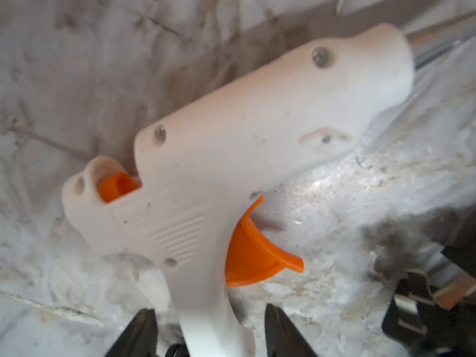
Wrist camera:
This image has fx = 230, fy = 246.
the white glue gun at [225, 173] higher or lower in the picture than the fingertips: higher
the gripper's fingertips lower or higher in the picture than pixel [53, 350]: higher
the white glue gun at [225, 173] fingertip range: 6.3 centimetres
